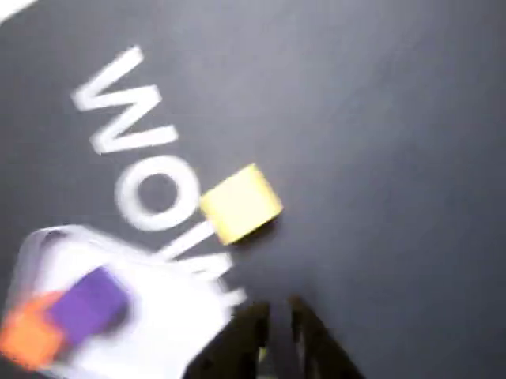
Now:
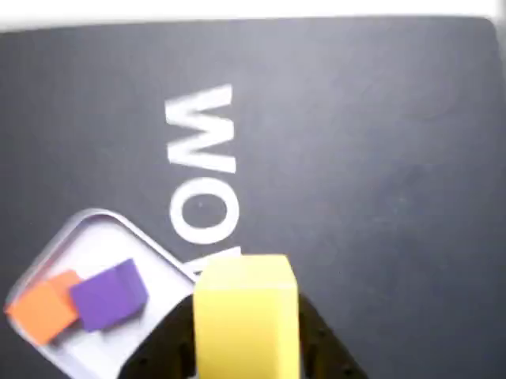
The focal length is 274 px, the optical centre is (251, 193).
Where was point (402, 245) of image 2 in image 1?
[428, 120]
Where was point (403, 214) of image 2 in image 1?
[421, 77]
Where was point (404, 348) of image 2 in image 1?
[457, 246]
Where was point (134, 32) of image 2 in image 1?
out of view
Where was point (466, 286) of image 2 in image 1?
out of view
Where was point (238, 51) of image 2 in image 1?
out of view
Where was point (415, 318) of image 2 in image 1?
[465, 207]
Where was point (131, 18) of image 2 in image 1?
out of view
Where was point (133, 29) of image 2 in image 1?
out of view
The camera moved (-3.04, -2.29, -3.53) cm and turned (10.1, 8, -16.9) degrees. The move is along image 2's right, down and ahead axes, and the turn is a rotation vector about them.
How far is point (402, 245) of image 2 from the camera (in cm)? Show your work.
Same point in image 1: (428, 120)
Lens distortion: small
Without the rotation = (428, 120) rotated by (-10.1, -8, 16.9) degrees = (382, 217)
Disparity in y = 217 − 245 = -28 px
Pixels from centre = 217 − 193 = 24 px
Depth = (focal length × move down − pixels from centre × move ahead) ÷ disparity = (274 × (-2.29) − 24 × (-3.53)) ÷ (-28) = (-627.46 − (-84.72)) ÷ (-28) = -542.74 ÷ (-28) = 19.4 cm
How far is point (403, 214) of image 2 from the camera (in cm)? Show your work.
Same point in image 1: (421, 77)
Lens distortion: small
Without the rotation = (421, 77) rotated by (-10.1, -8, 16.9) degrees = (383, 178)
Disparity in y = 178 − 214 = -36 px
Pixels from centre = 178 − 193 = -15 px
Depth = (focal length × move down − pixels from centre × move ahead) ÷ disparity = (274 × (-2.29) − (-15) × (-3.53)) ÷ (-36) = (-627.46 − 52.95) ÷ (-36) = -680.41 ÷ (-36) = 18.9 cm
